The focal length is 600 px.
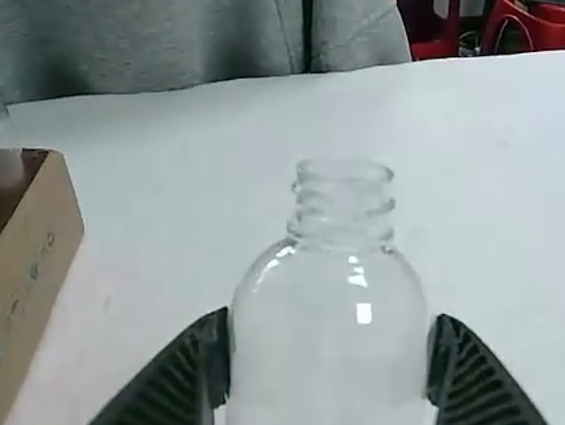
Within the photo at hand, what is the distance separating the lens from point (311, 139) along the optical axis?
0.408 metres

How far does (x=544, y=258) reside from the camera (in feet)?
1.024

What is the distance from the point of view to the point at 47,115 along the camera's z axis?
440 mm

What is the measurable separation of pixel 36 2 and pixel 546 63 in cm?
38.6

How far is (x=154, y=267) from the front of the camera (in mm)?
316

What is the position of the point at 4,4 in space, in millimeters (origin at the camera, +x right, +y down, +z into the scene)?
(-180, -135, 420)

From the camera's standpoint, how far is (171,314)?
29.0 cm

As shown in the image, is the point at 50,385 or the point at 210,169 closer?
the point at 50,385

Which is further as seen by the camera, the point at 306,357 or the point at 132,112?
the point at 132,112

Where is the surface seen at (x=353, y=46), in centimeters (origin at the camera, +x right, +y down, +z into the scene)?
(5.6, -13.1, 47.9)

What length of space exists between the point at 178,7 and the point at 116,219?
0.567 feet

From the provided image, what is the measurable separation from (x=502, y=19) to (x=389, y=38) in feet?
4.687

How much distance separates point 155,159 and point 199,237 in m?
0.083

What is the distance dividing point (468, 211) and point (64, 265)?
0.220 m

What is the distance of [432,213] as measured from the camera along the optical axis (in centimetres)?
34.5

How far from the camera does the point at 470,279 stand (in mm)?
302

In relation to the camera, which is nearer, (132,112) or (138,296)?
(138,296)

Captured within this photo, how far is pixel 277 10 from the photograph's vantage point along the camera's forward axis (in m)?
0.455

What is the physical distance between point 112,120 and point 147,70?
0.052m

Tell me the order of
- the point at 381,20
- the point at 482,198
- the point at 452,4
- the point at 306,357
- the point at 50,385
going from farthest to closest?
the point at 452,4 > the point at 381,20 > the point at 482,198 > the point at 50,385 > the point at 306,357

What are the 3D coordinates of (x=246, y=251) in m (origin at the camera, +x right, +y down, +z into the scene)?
(-0.019, 0.021, 0.324)

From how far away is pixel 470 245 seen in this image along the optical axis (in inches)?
12.69

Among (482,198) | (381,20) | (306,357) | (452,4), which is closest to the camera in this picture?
(306,357)
